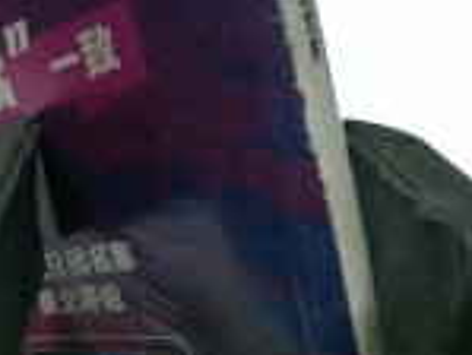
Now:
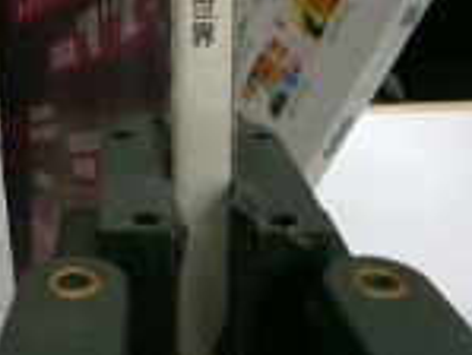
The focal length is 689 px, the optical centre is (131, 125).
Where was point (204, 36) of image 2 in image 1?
moved
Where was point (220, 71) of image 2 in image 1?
moved
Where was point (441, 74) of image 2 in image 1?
out of view
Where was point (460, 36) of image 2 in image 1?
out of view
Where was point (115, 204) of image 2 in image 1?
on the gripper
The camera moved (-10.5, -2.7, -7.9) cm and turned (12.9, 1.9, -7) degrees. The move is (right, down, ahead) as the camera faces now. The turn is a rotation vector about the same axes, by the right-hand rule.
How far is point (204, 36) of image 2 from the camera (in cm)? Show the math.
Same point in image 1: it moved, so can't triangulate
Depth by eye ~ 8.4 cm
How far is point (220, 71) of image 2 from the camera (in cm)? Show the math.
Same point in image 1: it moved, so can't triangulate
Depth by eye ~ 8.5 cm
